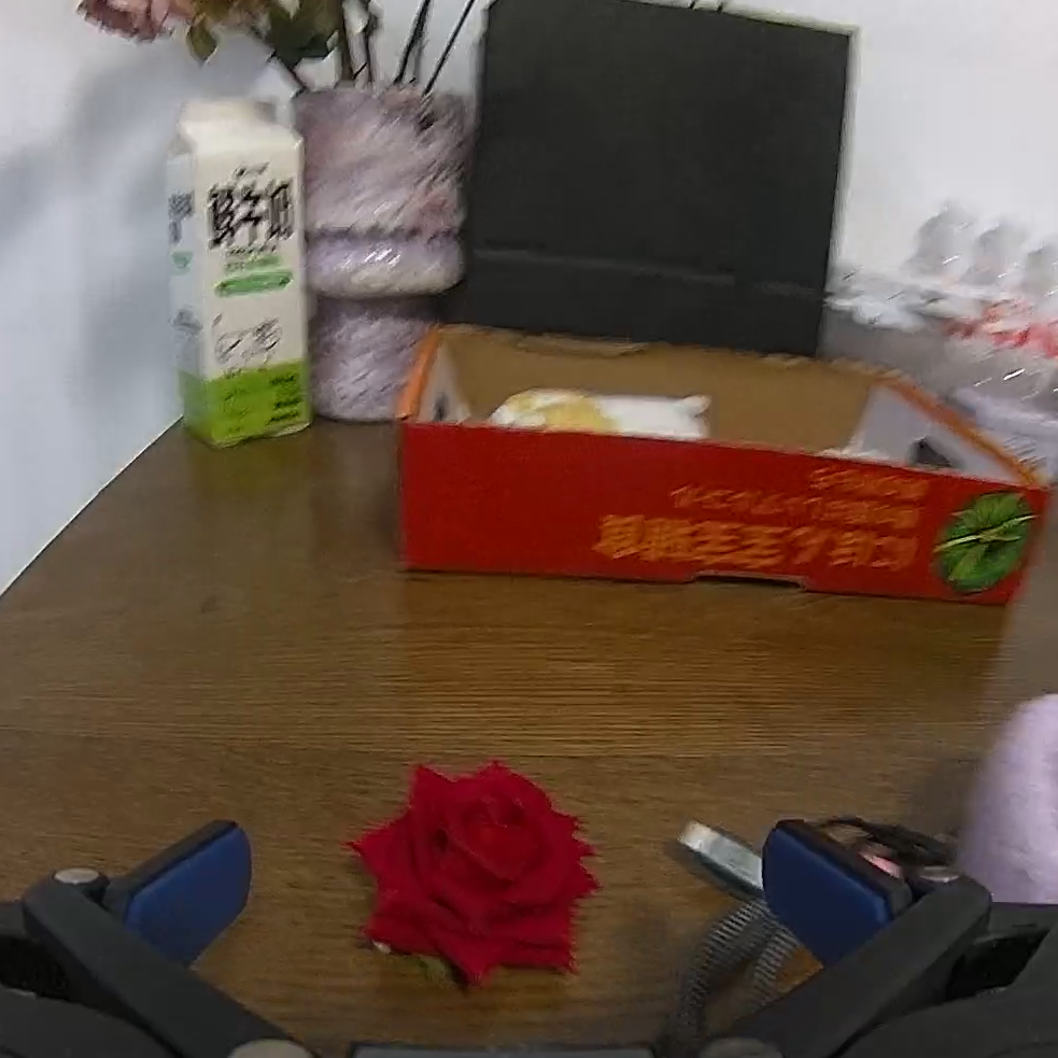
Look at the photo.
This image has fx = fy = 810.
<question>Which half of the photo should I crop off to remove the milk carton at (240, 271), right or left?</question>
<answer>Left</answer>
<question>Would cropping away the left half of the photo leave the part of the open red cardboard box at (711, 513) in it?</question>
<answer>Yes</answer>
